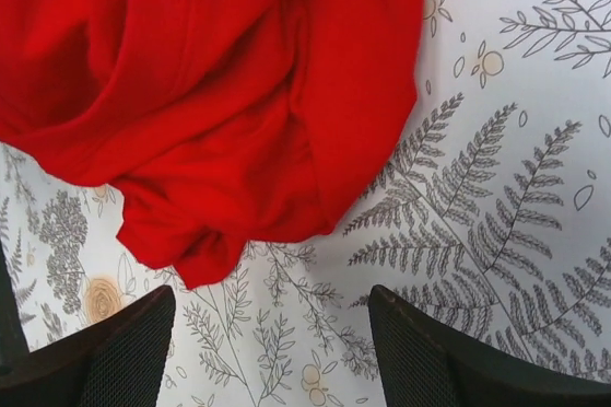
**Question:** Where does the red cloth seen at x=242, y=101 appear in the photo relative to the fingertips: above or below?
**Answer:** Above.

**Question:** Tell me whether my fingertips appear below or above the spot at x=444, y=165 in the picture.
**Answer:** Below.

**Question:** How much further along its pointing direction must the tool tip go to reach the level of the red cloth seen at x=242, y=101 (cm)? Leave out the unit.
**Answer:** 6.1

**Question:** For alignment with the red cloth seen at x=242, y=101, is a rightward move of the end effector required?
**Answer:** No.

